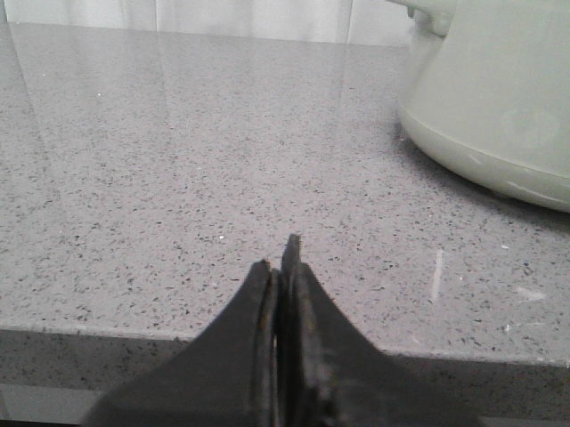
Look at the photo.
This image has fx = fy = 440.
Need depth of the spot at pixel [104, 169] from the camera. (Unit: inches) 12.0 in
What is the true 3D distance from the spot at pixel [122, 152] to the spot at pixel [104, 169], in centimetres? 2.9 cm
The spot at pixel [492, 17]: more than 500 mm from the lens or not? no
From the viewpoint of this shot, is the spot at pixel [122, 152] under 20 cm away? no
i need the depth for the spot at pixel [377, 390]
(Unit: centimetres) 6.1 cm
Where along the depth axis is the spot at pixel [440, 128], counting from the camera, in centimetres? 28.8 cm
